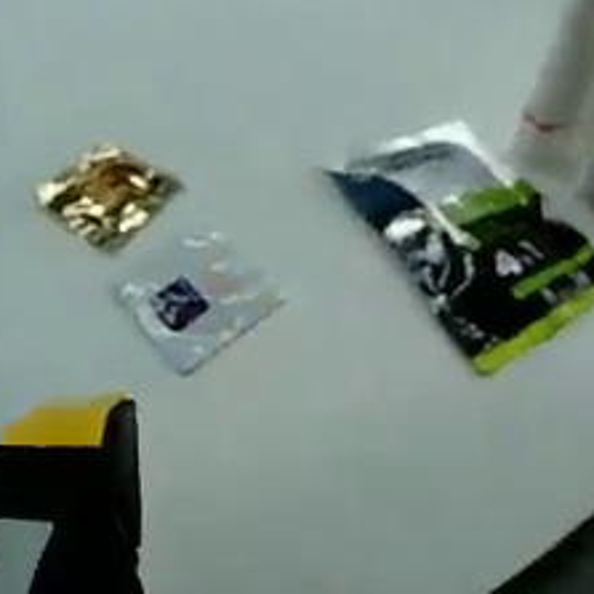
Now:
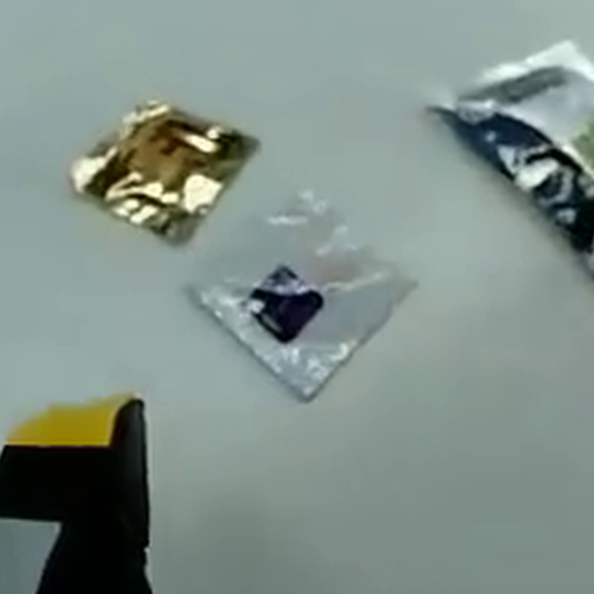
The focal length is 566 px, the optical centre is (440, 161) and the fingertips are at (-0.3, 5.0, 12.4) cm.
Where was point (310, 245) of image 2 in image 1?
[209, 263]
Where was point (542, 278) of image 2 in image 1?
[391, 311]
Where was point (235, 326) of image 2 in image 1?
[142, 317]
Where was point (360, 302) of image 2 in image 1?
[238, 310]
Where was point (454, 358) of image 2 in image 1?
[304, 361]
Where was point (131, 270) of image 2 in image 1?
[71, 271]
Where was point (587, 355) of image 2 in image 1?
[417, 375]
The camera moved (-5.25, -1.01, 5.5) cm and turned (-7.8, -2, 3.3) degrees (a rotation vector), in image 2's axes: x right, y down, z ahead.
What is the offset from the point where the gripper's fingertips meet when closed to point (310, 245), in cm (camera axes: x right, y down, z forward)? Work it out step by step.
Match in image 1: (209, 263)
Lens distortion: too large to triangulate
Depth by eye ≈ 21.0 cm
Right of the camera ≈ -5.0 cm
Down from the camera ≈ 3.2 cm
Offset = (right, down, depth) - fingertips = (-5.0, 3.2, 21.0) - (-0.3, 5.0, 12.4) = (-4.7, -1.8, 8.6) cm
Between the fingers? no
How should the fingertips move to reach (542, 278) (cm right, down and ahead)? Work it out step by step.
Match in image 1: (391, 311)
Lens distortion: small
Without the rotation = (391, 311) rotated by (7.8, 2, -3.3) degrees = (418, 233)
Shift in x = 418 - 542 = -124 px
Pixels from centre = 418 - 440 = -22 px
Depth = (focal length × move right - pixels from centre × move ahead) / shift = (566 × (-5.25) - (-22) × 5.5) / (-124) = (-2971.5 - (-121)) / (-124) = -2850.5 / (-124) = 23.0 cm
Right of the camera ≈ 4.2 cm
Down from the camera ≈ 4.9 cm
Offset = (right, down, depth) - fingertips = (4.2, 4.9, 23.0) - (-0.3, 5.0, 12.4) = (4.5, -0.1, 10.6) cm
Between the fingers? no
